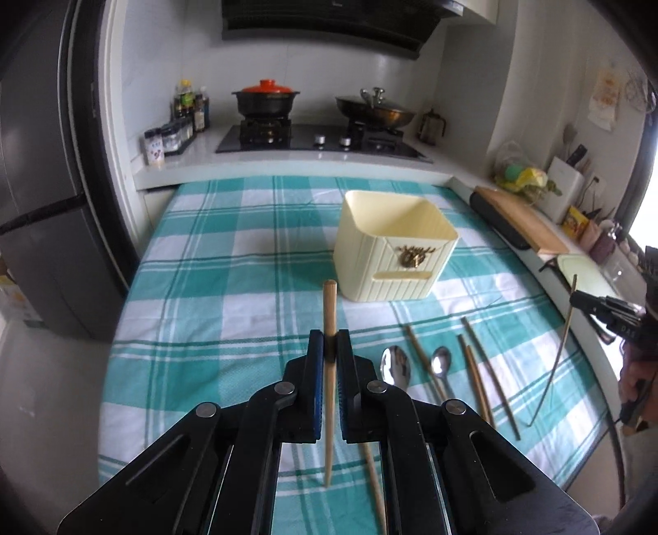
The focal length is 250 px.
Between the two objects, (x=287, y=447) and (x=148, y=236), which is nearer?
(x=287, y=447)

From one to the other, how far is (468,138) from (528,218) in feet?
1.75

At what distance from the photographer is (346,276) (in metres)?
0.37

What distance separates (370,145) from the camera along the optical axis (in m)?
0.86

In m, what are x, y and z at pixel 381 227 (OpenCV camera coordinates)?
(0.096, -0.078, 0.435)

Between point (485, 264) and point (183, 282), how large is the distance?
0.62 metres

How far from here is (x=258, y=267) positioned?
0.41 m

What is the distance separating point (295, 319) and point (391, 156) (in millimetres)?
688

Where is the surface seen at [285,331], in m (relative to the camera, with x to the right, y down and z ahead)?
(-0.056, 0.079, 0.336)

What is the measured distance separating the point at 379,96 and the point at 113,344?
1.09 m

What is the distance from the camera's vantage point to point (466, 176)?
31.23 inches

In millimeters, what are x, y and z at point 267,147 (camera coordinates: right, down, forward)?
(-184, -390, 712)

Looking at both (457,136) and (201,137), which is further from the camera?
(457,136)

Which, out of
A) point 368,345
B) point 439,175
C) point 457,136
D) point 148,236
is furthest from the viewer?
point 457,136

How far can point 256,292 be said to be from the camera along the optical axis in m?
0.38

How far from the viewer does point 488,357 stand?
33.0 centimetres

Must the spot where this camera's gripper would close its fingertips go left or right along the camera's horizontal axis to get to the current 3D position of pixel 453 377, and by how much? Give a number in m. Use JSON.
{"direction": "right", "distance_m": 0.179}

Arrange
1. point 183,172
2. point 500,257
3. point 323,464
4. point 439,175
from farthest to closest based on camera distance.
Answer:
point 439,175 > point 183,172 > point 500,257 > point 323,464

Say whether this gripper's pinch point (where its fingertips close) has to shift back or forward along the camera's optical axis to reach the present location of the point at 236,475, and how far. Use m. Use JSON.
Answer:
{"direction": "back", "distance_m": 0.092}

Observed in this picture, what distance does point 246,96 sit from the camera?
68.1cm

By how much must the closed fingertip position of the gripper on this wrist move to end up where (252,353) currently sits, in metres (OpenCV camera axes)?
(-0.095, 0.068, 0.174)

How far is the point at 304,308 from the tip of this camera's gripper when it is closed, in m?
0.24

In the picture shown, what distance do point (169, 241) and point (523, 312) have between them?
2.429ft

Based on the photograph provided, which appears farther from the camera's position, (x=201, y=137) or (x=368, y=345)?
(x=201, y=137)

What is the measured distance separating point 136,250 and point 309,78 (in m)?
1.01

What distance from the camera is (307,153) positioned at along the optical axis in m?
0.70

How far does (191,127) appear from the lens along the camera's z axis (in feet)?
2.49
